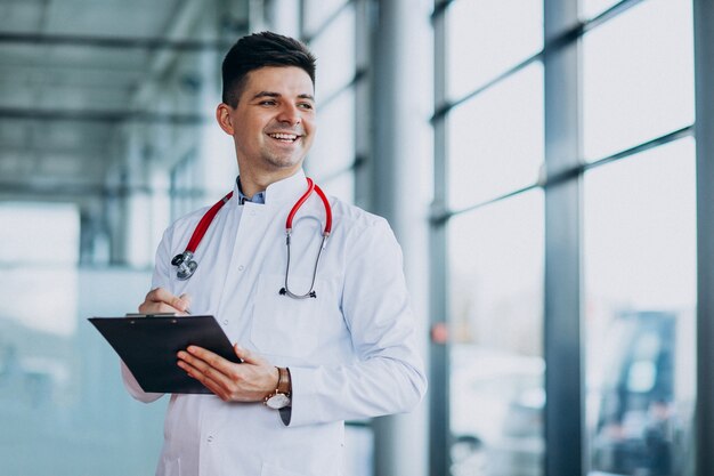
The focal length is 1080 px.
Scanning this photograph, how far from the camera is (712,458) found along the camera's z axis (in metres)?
2.99

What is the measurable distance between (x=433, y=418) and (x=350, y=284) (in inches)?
163

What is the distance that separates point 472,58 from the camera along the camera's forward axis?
5441 millimetres

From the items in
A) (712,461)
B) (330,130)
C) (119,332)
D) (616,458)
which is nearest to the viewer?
(119,332)

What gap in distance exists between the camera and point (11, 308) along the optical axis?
6012 millimetres

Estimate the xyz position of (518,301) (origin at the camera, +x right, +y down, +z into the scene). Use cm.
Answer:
(75, 30, 505)

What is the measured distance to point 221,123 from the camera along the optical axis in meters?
2.29

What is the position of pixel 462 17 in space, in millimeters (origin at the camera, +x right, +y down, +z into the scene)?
(543, -1132, 5559)

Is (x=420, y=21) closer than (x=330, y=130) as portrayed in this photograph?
Yes

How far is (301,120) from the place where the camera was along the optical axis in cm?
207

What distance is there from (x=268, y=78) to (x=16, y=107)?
4463 millimetres

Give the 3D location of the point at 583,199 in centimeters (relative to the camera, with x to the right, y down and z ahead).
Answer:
(91, -16, 435)

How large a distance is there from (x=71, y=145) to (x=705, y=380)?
4.25 metres

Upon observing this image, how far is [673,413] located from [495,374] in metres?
1.21

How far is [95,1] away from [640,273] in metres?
3.76

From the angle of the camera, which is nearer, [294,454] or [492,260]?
[294,454]

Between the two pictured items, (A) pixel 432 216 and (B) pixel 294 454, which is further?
(A) pixel 432 216

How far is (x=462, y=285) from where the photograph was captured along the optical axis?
568 cm

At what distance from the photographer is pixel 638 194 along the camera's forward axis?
13.2 ft

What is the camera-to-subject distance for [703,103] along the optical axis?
3.08 m

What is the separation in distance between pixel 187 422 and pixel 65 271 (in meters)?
4.33

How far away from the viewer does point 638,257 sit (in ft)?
13.5

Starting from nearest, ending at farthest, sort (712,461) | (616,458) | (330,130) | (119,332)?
1. (119,332)
2. (712,461)
3. (616,458)
4. (330,130)
